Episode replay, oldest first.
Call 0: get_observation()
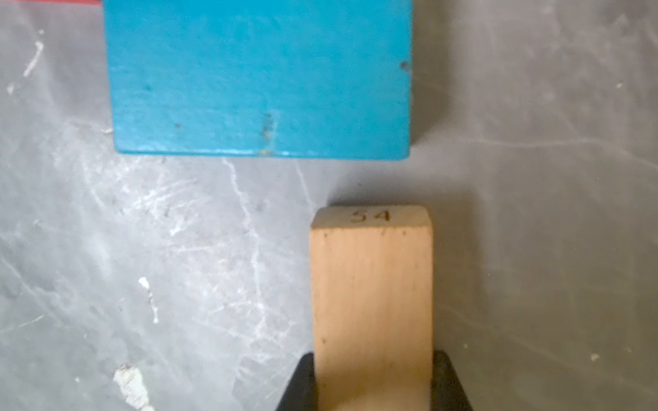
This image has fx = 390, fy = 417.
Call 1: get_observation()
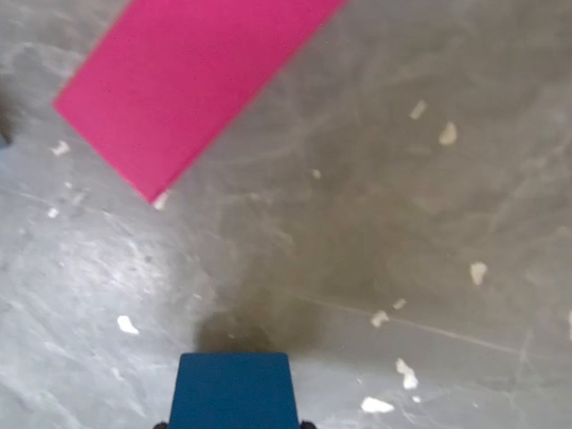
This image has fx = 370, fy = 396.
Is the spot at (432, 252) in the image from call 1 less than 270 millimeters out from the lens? yes
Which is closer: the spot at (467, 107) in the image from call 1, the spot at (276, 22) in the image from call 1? the spot at (276, 22) in the image from call 1
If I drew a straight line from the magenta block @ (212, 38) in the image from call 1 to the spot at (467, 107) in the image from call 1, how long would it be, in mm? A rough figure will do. 62 millimeters
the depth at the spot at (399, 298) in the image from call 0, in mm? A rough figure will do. 78 millimeters
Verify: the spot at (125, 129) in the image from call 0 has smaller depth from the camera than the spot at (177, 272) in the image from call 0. yes
